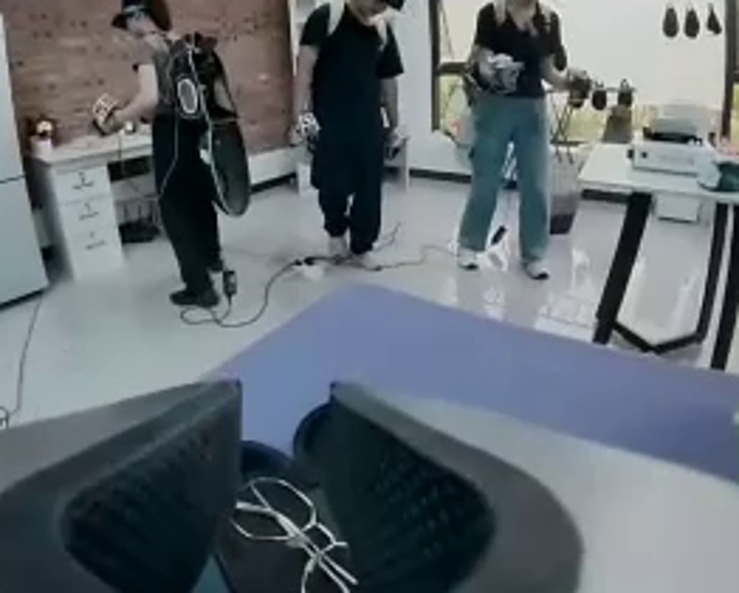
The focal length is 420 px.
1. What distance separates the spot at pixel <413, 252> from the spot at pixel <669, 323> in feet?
Close to 5 feet.
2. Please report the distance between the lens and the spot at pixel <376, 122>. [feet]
The camera is 7 feet from the spot at pixel <376, 122>.
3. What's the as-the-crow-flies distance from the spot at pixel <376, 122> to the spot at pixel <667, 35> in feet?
I'd say 9 feet.
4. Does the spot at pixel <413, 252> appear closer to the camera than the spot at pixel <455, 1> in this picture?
yes
